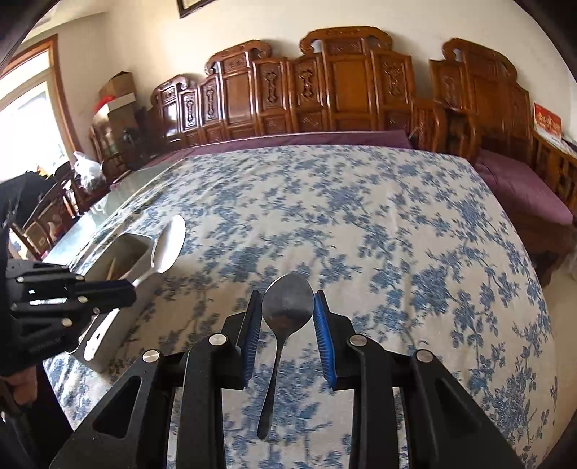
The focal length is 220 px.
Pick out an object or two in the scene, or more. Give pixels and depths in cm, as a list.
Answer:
- box [132, 249]: 31.7 cm
- darker spoon [289, 310]: 11.6 cm

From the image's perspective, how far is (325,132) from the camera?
105.7 cm

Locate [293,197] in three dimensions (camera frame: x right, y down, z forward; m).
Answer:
(0.011, -0.081, 0.385)

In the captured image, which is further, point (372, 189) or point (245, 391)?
point (372, 189)

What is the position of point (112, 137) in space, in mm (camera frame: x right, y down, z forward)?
(-1547, -935, 1345)

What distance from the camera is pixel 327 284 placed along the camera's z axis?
0.237 metres

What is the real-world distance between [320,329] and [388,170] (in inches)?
16.60

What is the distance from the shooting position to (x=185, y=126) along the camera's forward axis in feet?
4.735

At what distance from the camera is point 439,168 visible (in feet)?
1.317

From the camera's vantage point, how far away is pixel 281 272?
10.25 inches

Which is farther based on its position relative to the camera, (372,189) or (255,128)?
(255,128)

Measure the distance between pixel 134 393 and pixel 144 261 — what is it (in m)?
0.241

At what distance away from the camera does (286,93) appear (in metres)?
1.079

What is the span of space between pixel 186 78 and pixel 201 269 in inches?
67.70

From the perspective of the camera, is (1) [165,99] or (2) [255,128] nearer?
(2) [255,128]

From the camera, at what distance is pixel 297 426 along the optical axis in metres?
0.131

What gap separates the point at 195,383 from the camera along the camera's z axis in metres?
0.055

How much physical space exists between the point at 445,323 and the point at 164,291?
0.338 m
